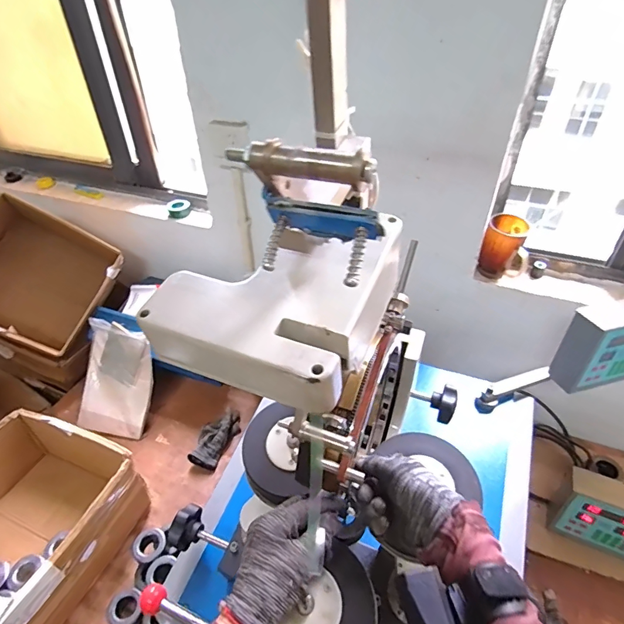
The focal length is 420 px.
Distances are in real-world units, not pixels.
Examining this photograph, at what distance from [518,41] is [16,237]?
4.262 feet

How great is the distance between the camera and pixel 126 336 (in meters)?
1.016

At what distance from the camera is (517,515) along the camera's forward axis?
665 millimetres

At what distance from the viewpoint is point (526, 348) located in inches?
36.55

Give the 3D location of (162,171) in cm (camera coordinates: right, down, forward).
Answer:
(-45.5, -42.6, 126.3)

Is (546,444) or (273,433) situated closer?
(273,433)

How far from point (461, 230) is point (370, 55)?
0.358 meters

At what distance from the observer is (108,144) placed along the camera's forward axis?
118.2cm

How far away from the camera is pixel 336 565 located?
42.9cm

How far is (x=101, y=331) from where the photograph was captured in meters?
1.058

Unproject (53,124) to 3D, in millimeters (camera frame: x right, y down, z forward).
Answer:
(-772, -560, 1244)

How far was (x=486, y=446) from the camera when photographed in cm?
75.0

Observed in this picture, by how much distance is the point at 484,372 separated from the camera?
1012 millimetres

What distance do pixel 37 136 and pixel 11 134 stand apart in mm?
105

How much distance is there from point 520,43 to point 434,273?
42.0 centimetres

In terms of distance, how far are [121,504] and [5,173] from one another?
46.80 inches

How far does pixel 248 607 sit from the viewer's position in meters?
0.350

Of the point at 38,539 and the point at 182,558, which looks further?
the point at 38,539

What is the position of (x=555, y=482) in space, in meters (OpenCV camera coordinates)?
(0.529, 0.371, 0.904)

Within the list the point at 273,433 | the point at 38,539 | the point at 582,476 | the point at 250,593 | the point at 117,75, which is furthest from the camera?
the point at 117,75

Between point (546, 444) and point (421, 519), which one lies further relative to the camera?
point (546, 444)

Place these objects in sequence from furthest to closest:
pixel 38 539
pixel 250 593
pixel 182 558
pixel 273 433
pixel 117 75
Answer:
1. pixel 117 75
2. pixel 38 539
3. pixel 182 558
4. pixel 273 433
5. pixel 250 593

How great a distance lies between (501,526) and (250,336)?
637mm
